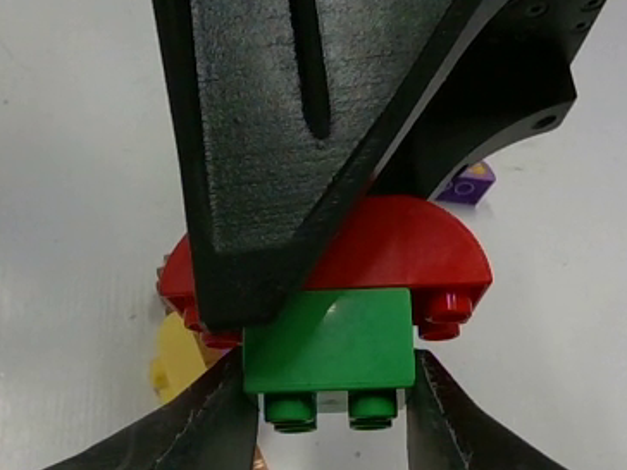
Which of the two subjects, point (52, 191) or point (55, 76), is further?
point (55, 76)

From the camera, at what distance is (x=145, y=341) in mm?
366

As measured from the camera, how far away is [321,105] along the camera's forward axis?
0.112 meters

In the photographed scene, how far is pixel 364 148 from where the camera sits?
0.358 feet

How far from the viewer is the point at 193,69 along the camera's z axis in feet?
0.378

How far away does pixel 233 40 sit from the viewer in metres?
0.116

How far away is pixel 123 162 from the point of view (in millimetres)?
421

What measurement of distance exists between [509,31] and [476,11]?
0.074 metres

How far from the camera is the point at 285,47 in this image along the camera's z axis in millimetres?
115

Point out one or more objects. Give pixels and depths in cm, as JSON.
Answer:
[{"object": "small green lego", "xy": [328, 357], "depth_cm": 12.5}]

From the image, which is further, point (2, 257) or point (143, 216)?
point (143, 216)

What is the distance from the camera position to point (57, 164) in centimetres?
41.0

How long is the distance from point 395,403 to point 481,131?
0.310 ft

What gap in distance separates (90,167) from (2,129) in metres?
0.055

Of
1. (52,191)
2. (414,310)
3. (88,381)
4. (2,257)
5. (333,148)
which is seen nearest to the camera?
(333,148)

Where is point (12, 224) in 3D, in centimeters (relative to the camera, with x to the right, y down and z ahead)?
(-16.6, -0.5, 38.4)

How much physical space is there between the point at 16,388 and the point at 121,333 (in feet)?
0.187

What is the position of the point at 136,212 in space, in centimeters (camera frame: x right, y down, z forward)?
(-10.3, -1.3, 40.5)
